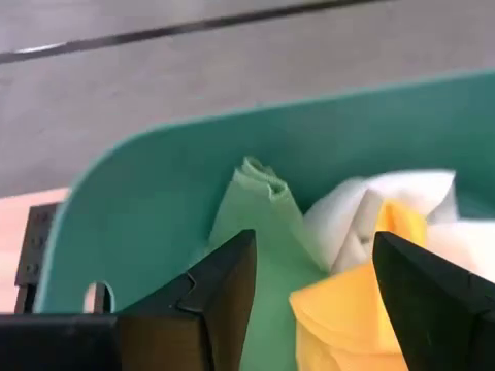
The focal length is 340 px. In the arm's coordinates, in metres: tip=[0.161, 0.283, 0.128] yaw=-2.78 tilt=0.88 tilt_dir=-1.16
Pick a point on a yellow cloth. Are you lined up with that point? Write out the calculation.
Yellow cloth: at (355, 309)
Where the gripper would land if it went straight down: (318, 294)
Offset right in the picture ~ 0.017 m
Offset up in the picture ~ -0.009 m
Picture right, in the arm's axes = (cos(yaw), sin(yaw)) = (cos(-2.78), sin(-2.78)) = (-0.935, -0.354)
Picture up, in the arm's axes = (-sin(yaw), cos(yaw)) = (0.354, -0.935)
Move = offset right * picture right + offset up * picture up = 0.017 * (-0.935, -0.354) + (-0.009) * (0.354, -0.935) = (-0.019, 0.002) m
Goal = tip + move = (0.161, 0.283) + (-0.019, 0.002) = (0.142, 0.285) m
Length of the move = sqrt((-0.019)**2 + 0.002**2) = 0.019 m
Lined up (within 0.02 m)? 0.019 < 0.02, so yes
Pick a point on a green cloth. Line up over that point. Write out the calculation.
Green cloth: at (257, 221)
Where the gripper would land if it went straight down: (318, 294)
Offset right in the picture ~ -0.033 m
Offset up in the picture ~ 0.043 m
Picture right, in the arm's axes = (cos(yaw), sin(yaw)) = (cos(-2.78), sin(-2.78)) = (-0.935, -0.354)
Picture up, in the arm's axes = (-sin(yaw), cos(yaw)) = (0.354, -0.935)
Move = offset right * picture right + offset up * picture up = -0.033 * (-0.935, -0.354) + 0.043 * (0.354, -0.935) = (0.046, -0.029) m
Goal = tip + move = (0.161, 0.283) + (0.046, -0.029) = (0.207, 0.254) m
Length of the move = sqrt(0.046**2 + (-0.029)**2) = 0.054 m
Lined up before the move (within 0.02 m)? 0.054 >= 0.02, so no
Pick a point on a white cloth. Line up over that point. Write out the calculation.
White cloth: at (423, 186)
Where the gripper would land if it went straight down: (318, 294)
Offset right in the picture ~ 0.058 m
Offset up in the picture ~ 0.052 m
Picture right, in the arm's axes = (cos(yaw), sin(yaw)) = (cos(-2.78), sin(-2.78)) = (-0.935, -0.354)
Picture up, in the arm's axes = (-sin(yaw), cos(yaw)) = (0.354, -0.935)
Move = offset right * picture right + offset up * picture up = 0.058 * (-0.935, -0.354) + 0.052 * (0.354, -0.935) = (-0.036, -0.069) m
Goal = tip + move = (0.161, 0.283) + (-0.036, -0.069) = (0.125, 0.214) m
Length of the move = sqrt((-0.036)**2 + (-0.069)**2) = 0.078 m
Lined up before the move (within 0.02 m)? 0.078 >= 0.02, so no
